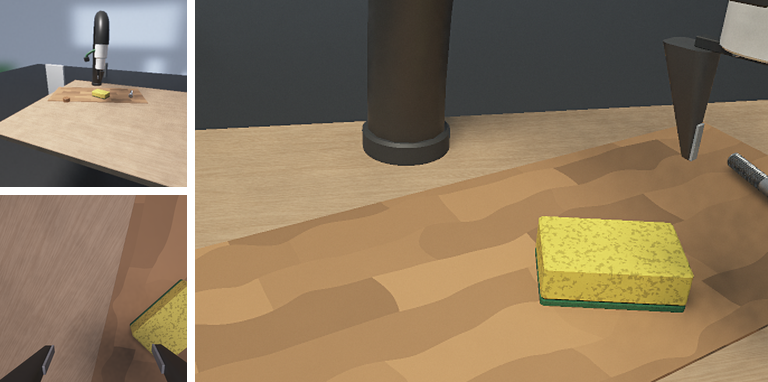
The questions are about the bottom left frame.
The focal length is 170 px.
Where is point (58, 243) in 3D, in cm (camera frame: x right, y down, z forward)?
(-5.2, -6.7, 25.6)

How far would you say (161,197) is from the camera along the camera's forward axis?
0.228 meters

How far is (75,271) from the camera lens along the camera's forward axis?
0.264m

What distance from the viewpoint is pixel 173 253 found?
0.243 metres

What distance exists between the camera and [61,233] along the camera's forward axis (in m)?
0.252

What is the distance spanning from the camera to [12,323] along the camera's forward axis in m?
0.292

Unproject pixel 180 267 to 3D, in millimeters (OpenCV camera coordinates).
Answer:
(128, -31, 246)

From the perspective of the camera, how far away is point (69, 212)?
245 millimetres

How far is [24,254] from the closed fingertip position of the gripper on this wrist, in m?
0.203

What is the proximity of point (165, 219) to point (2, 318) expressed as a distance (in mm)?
296

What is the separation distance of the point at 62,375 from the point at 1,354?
0.371 ft

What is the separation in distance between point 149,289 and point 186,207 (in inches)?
4.81

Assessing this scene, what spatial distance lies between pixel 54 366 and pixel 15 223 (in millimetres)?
243

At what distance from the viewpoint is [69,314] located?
28.0 cm

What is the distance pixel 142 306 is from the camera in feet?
0.866

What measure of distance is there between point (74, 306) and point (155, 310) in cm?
12.3

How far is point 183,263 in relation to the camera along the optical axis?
24.5 centimetres

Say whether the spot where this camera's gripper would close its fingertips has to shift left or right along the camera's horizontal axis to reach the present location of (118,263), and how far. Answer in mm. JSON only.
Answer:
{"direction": "right", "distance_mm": 30}

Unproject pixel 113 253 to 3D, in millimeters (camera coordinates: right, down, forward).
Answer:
(30, -51, 253)

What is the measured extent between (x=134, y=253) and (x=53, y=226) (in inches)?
4.90
